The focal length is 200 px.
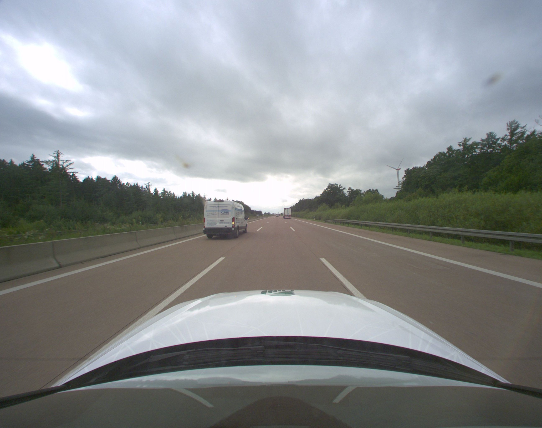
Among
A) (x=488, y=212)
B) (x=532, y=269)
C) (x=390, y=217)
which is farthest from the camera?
(x=390, y=217)

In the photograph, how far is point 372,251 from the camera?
813cm

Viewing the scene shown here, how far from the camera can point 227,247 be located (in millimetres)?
9736

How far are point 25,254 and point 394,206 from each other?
27.4 m

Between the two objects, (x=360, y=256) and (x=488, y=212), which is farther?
(x=488, y=212)

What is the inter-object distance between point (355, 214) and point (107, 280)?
32.2 metres

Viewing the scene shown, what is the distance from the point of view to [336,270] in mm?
5544

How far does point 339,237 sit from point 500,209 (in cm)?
949

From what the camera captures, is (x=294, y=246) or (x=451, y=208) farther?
(x=451, y=208)

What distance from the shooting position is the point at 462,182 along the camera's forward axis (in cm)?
6939

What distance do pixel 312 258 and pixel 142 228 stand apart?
30.3 feet

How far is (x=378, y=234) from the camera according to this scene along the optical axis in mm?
14884

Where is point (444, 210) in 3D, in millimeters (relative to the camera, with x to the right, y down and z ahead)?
(13076, -139, 15653)

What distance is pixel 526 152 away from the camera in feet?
158

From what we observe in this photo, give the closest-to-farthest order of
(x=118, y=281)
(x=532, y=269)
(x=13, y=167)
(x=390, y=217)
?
(x=118, y=281) → (x=532, y=269) → (x=390, y=217) → (x=13, y=167)

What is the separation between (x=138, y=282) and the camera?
4808 millimetres

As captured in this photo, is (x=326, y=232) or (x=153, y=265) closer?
(x=153, y=265)

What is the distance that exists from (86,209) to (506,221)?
2704 inches

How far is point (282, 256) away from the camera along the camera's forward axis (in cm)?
743

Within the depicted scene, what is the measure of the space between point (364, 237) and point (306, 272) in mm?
9137

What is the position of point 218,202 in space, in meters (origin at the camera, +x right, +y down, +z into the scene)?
(-2.90, -0.51, 10.39)

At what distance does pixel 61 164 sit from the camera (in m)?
69.8

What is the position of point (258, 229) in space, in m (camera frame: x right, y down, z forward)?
(-1.69, 1.72, 20.51)
